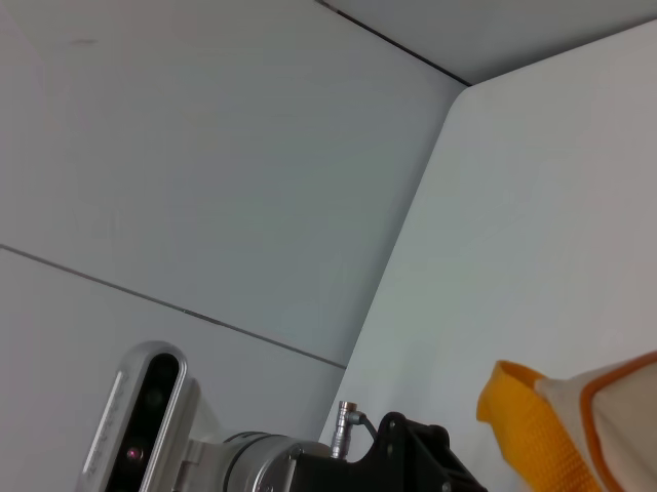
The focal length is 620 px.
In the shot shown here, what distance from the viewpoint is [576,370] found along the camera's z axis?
42.5cm

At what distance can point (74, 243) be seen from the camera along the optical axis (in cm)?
69.0

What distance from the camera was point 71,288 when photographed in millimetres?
693

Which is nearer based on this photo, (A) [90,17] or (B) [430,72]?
(A) [90,17]

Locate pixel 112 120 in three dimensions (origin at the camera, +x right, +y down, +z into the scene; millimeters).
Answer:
(-246, -140, 692)

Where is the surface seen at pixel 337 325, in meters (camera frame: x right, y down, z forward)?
(0.002, 0.100, 0.792)

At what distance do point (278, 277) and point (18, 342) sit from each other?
0.962 ft

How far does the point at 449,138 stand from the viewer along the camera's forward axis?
76.9 cm

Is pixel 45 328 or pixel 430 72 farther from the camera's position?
pixel 430 72

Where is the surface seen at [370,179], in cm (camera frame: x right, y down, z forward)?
(4.4, -8.6, 78.9)

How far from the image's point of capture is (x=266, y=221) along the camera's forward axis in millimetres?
753

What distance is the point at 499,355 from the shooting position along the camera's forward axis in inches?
20.04

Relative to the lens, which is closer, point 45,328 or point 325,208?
point 45,328

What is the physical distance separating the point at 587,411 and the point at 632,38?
1.428ft

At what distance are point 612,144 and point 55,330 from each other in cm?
58.7

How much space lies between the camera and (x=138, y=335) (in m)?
0.718

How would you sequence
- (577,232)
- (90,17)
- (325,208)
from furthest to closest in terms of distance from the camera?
(325,208)
(90,17)
(577,232)

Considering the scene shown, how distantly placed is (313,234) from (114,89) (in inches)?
11.01

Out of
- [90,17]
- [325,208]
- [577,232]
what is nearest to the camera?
[577,232]

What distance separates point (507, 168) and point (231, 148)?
31.8 cm

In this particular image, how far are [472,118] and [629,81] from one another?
0.244 m

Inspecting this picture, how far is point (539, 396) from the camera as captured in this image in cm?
20.5

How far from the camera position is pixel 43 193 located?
67.7 centimetres
